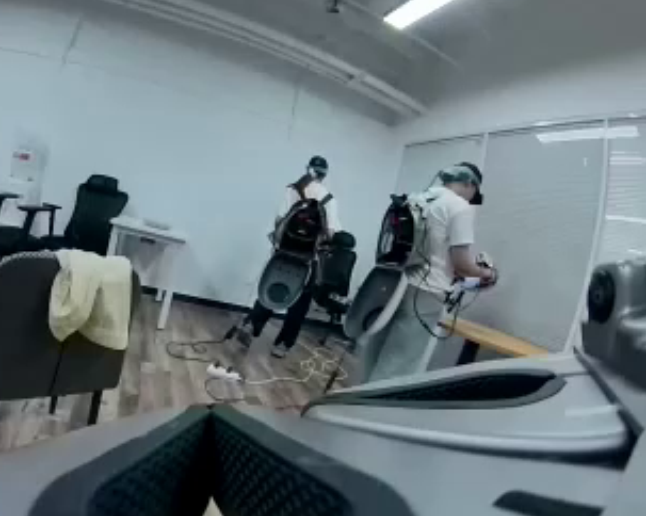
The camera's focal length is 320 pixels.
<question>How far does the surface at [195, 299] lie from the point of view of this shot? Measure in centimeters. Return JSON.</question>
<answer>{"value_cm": 298.5}</answer>
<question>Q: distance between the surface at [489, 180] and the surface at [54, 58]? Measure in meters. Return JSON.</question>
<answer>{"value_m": 4.150}</answer>
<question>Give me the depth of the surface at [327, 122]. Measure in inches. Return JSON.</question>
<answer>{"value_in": 139.0}</answer>
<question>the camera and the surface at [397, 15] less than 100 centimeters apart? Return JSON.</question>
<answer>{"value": false}</answer>
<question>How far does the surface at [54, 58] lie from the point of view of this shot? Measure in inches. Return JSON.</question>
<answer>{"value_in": 78.2}</answer>
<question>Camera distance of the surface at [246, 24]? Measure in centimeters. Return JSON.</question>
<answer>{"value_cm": 241.5}</answer>
